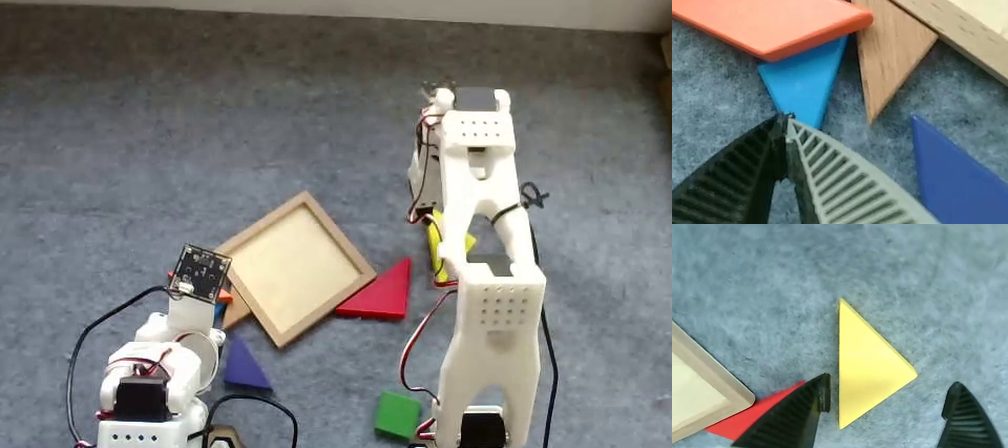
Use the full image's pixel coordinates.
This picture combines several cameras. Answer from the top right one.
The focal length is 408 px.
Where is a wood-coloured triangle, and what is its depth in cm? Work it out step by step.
Position in the image: (890, 43)
Edges: (857, 49), (936, 38)
Apparent size = √((936 - 857)² + (49 - 38)²) = 80 px
Physical size ≈ 2.3 cm
Depth = focal length × physical size / apparent size = 408 × 2.3 / 80 = 11.7 cm
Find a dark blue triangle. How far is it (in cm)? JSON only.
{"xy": [971, 199], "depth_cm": 11.4}
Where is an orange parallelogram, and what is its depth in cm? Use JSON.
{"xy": [759, 10], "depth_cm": 12.2}
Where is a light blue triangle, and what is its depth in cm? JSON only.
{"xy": [804, 80], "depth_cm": 12.4}
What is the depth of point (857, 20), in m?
0.114
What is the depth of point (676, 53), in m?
0.141
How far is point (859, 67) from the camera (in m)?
0.131
